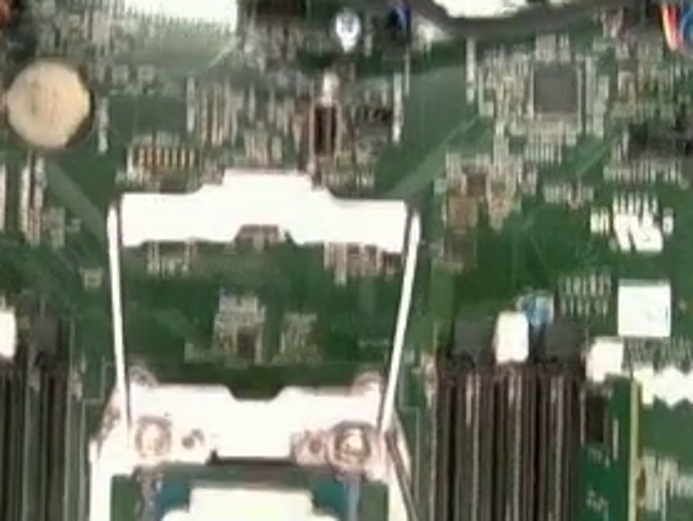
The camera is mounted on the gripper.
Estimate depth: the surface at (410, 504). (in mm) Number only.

233

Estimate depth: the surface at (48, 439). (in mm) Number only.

227

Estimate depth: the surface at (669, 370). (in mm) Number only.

248

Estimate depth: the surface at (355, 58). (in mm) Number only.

242

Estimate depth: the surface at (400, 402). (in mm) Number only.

239

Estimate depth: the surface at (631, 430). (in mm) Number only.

213

